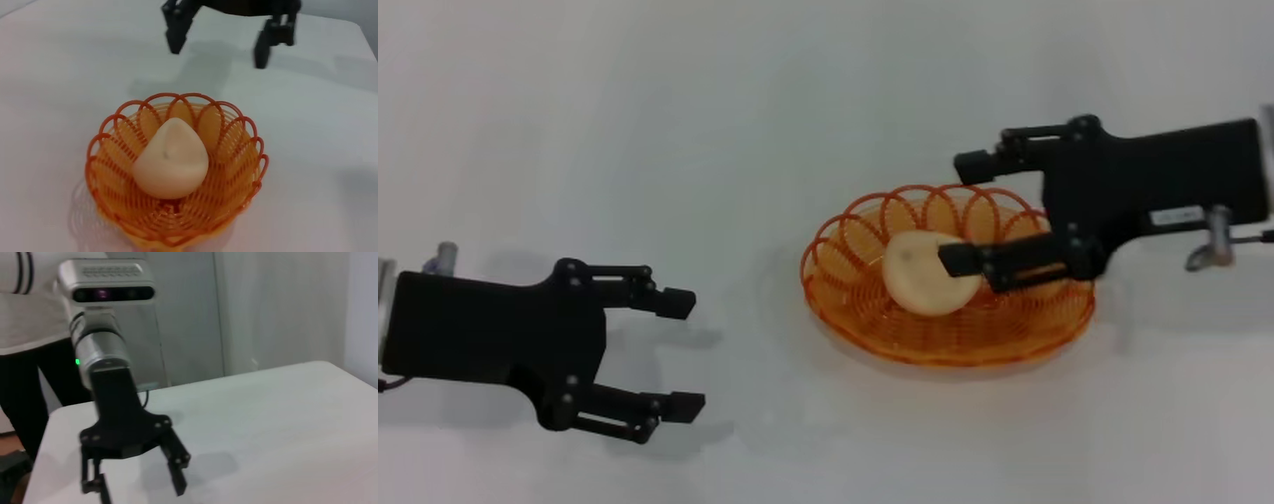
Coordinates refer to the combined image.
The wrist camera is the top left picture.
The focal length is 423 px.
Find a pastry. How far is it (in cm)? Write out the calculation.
Location: (172, 159)
Endpoints: (148, 144), (200, 184)
Apparent size = sqrt((200 - 148)^2 + (184 - 144)^2) = 66 px
Actual size ≈ 5.0 cm
Distance from the camera = focal length * actual size / apparent size = 423 * 5.0 / 66 = 32.0 cm
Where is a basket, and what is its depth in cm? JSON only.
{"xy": [224, 134], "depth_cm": 39.4}
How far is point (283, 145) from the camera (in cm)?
43.9
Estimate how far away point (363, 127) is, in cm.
48.9
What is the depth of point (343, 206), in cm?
36.6
